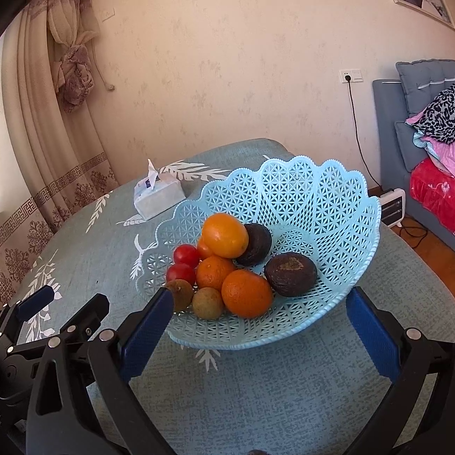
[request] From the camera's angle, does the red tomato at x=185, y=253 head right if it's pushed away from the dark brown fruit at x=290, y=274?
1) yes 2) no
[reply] 2
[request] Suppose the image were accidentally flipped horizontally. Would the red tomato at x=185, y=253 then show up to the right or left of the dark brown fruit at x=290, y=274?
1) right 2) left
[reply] 1
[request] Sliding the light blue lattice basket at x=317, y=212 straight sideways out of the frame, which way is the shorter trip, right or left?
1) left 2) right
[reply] 2
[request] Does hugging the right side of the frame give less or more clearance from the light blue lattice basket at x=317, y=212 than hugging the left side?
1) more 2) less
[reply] 2
